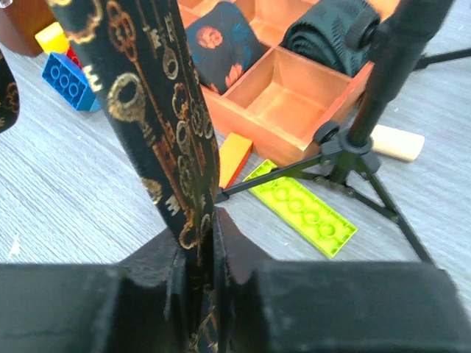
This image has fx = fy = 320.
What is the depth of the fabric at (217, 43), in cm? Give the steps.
Real size: about 6.5 cm
Edges: (199, 19), (242, 74)
Size in pixels = sqrt((242 - 199)^2 + (74 - 19)^2) = 70 px
Distance = focal length * real size / size in pixels = 320 * 6.5 / 70 = 29.7 cm
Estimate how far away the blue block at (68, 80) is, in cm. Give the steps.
Real size: about 7.5 cm
Edges: (47, 60), (98, 109)
Size in pixels = sqrt((98 - 47)^2 + (109 - 60)^2) = 71 px
Distance = focal length * real size / size in pixels = 320 * 7.5 / 71 = 33.8 cm
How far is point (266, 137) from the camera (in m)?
0.275
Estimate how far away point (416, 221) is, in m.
0.262
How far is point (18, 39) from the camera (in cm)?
40.4
